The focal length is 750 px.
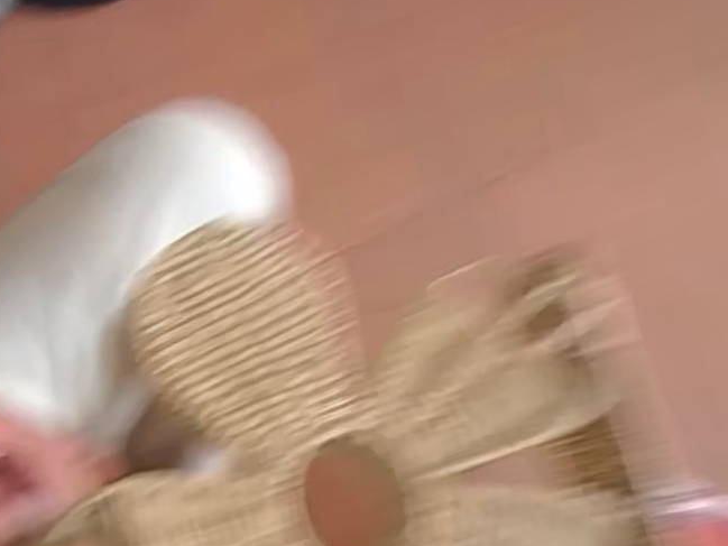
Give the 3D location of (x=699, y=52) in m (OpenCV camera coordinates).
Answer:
(0.421, -0.285, 1.115)

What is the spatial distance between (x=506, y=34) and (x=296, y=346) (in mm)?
861

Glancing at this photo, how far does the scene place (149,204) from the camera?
43.3 centimetres

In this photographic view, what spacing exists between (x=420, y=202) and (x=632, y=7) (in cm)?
41.4

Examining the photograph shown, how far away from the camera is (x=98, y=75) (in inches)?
39.15

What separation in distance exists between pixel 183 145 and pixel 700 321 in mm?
806

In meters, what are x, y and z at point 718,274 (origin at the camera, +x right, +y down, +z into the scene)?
(0.435, 0.006, 1.071)

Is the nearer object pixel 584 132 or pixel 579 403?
pixel 579 403

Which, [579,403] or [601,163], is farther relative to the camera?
[601,163]

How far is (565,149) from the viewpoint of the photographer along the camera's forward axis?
103.2cm

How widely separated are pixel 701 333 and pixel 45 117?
35.36 inches

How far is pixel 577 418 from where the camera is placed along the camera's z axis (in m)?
0.447

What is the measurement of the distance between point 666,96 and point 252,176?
797 mm

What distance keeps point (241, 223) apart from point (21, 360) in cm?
15.3

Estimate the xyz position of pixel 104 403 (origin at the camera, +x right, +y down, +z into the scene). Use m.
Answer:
(-0.161, 0.081, 0.437)

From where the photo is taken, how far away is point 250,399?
422 mm

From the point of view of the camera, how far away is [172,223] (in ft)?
1.425

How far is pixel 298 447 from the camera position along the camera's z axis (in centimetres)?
42.1

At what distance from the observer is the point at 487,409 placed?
44.6cm

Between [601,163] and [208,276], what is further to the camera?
[601,163]

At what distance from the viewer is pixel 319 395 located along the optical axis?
42.9cm
